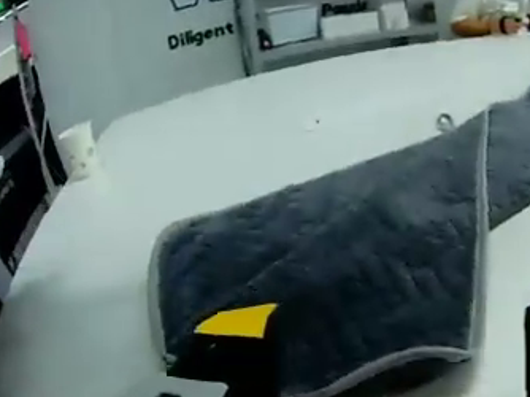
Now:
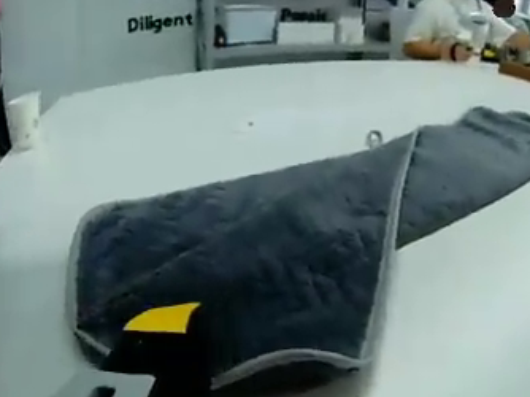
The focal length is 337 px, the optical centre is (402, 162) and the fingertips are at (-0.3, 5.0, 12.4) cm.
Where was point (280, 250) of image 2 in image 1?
[374, 247]
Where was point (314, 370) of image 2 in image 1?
[426, 368]
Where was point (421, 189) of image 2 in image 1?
[502, 169]
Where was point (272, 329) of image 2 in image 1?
[376, 329]
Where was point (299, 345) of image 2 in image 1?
[410, 343]
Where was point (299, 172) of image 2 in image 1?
[379, 165]
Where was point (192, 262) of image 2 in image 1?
[285, 271]
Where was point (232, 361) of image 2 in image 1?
[339, 367]
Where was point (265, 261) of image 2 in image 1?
[361, 260]
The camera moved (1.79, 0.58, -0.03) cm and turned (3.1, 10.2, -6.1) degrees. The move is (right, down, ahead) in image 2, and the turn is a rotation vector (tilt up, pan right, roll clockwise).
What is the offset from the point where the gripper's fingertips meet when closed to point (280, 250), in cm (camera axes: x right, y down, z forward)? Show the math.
Same point in image 1: (374, 247)
Lens distortion: too large to triangulate
Depth ≈ 21.8 cm
Right of the camera ≈ -8.5 cm
Down from the camera ≈ 6.1 cm
Offset = (right, down, depth) − fingertips = (-8.5, 6.1, 21.8) − (-0.3, 5.0, 12.4) = (-8.2, 1.1, 9.4) cm
Between the fingers? no
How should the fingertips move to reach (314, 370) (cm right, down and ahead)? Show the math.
Same point in image 1: (426, 368)
Lens distortion: too large to triangulate
Depth ≈ 13.9 cm
Right of the camera ≈ -4.3 cm
Down from the camera ≈ 10.3 cm
Offset = (right, down, depth) − fingertips = (-4.3, 10.3, 13.9) − (-0.3, 5.0, 12.4) = (-4.0, 5.3, 1.5) cm
Between the fingers? no
